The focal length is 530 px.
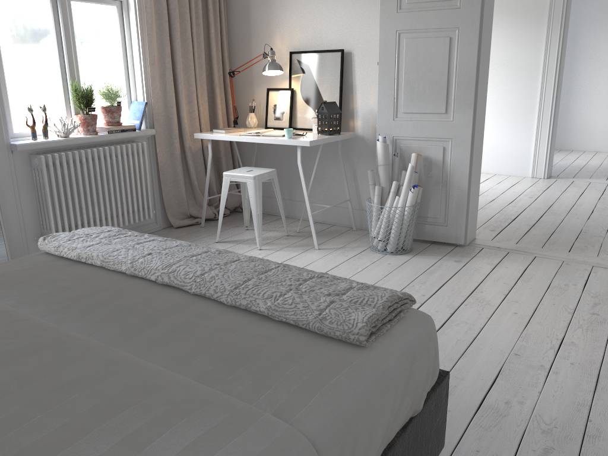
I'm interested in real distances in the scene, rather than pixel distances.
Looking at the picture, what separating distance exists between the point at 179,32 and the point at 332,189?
1701 mm

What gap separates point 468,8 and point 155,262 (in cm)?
271

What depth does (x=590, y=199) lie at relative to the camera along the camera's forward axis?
5.18 meters

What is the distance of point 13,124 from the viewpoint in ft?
11.1

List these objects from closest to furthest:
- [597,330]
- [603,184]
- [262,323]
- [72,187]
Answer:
1. [262,323]
2. [597,330]
3. [72,187]
4. [603,184]

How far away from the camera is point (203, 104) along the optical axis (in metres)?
4.40

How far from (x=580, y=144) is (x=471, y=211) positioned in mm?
5748

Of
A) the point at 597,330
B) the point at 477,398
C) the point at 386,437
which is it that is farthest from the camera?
the point at 597,330

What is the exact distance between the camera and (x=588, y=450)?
173cm

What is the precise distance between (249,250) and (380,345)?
252 cm

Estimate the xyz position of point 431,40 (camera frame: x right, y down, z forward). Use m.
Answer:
(0.85, -1.24, 3.51)

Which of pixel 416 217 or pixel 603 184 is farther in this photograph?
pixel 603 184

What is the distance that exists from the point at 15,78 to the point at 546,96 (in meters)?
5.35

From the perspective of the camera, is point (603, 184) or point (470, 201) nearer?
point (470, 201)

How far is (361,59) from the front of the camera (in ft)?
12.9

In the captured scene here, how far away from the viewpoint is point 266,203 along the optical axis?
4773mm

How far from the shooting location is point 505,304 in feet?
9.28

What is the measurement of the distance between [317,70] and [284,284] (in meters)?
2.90

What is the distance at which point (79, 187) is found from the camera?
3.56 meters

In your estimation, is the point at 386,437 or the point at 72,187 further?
the point at 72,187

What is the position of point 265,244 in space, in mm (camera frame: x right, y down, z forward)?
(-288, 139, 3903)

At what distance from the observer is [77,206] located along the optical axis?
356 centimetres

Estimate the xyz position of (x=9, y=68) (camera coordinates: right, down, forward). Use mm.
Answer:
(-1852, -992, 3314)
